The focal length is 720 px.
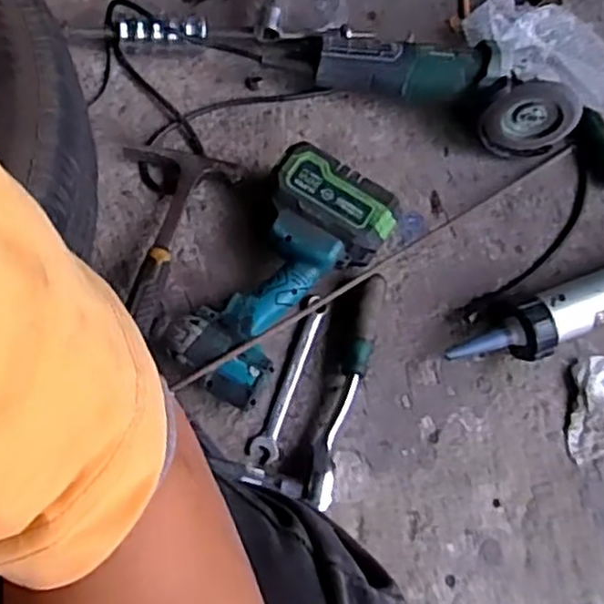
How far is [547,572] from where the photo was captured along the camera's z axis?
28.51 inches

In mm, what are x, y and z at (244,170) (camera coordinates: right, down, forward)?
(-67, -144, 780)

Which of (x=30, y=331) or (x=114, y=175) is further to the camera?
(x=114, y=175)

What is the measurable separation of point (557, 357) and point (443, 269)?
144 millimetres

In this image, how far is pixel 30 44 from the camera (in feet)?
1.91

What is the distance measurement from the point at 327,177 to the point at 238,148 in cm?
13.8

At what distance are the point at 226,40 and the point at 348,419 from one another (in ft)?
1.50

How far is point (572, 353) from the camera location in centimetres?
79.3

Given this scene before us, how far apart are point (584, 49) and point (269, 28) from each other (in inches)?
13.82

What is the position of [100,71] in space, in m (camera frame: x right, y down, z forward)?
(-0.240, -0.272, 0.814)

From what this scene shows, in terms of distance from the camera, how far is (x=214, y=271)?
76.8 centimetres

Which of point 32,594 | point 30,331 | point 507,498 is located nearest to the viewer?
point 30,331

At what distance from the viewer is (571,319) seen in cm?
75.3

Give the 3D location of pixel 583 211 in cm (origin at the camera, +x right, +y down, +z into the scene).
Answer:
(30.0, -10.0, 84.5)

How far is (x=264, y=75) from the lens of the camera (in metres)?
0.84

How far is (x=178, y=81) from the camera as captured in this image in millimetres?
833

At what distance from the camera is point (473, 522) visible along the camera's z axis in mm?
728

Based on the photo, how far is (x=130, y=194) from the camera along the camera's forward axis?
0.78m

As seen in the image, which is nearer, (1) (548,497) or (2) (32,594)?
(2) (32,594)

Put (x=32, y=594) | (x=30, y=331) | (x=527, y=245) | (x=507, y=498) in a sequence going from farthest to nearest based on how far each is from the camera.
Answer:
(x=527, y=245) → (x=507, y=498) → (x=32, y=594) → (x=30, y=331)

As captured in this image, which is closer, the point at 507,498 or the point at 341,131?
the point at 507,498

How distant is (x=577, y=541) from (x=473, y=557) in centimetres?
10.3

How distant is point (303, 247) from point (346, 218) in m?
0.05
